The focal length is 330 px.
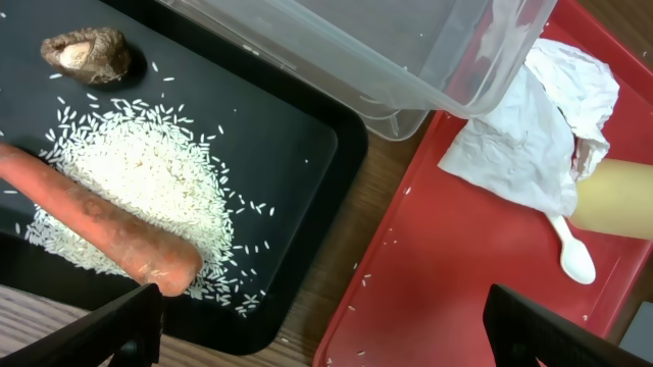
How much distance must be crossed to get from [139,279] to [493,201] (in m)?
0.295

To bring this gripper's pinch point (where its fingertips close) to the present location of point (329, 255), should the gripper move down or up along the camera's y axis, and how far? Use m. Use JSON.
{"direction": "down", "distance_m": 0.025}

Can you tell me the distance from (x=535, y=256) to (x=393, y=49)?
24.7 cm

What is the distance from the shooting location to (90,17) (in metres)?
0.213

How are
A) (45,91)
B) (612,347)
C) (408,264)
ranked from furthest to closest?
(408,264)
(45,91)
(612,347)

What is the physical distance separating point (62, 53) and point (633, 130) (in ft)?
1.614

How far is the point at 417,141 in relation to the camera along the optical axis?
284 millimetres

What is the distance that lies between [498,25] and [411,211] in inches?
6.06

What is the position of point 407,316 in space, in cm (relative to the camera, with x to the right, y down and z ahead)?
(7.3, 12.0, 30.1)

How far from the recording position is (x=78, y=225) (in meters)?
0.204

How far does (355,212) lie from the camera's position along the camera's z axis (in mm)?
279

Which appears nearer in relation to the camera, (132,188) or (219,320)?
(132,188)

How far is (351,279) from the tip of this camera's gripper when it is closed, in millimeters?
197

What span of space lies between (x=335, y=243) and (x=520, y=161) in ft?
0.533

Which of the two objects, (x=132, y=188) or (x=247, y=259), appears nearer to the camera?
(x=132, y=188)

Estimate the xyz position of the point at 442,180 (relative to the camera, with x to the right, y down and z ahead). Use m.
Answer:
(0.101, -0.004, 0.292)

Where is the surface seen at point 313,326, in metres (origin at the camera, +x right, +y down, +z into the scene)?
(-0.012, 0.121, 0.283)

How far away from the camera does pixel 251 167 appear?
0.250 meters

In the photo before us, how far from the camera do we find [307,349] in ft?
0.930

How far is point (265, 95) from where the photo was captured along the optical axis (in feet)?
0.807

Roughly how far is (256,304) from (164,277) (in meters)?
0.082

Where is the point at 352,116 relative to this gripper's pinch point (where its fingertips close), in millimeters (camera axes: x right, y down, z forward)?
(18, -80, 130)

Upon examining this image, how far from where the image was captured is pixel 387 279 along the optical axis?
11.47 inches

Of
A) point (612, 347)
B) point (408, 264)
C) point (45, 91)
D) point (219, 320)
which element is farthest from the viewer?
point (408, 264)

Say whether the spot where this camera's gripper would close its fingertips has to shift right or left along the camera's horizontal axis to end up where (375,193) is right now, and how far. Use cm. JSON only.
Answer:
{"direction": "right", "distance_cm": 4.2}

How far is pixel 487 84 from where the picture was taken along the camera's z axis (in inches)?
7.10

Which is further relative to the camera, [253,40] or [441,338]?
[441,338]
